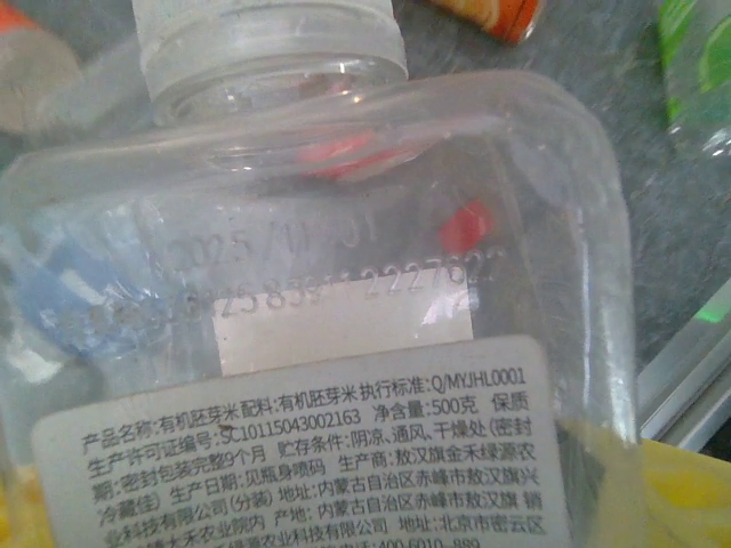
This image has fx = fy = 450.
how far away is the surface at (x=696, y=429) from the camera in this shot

That's 24.3 cm.

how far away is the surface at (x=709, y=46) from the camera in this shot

That's 23.6 cm.

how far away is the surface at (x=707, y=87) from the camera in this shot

That's 23.8 cm.

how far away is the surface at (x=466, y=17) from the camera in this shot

That's 26.8 cm.

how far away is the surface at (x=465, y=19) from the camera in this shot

That's 28.4 cm.

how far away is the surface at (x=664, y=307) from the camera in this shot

That's 26.0 cm.

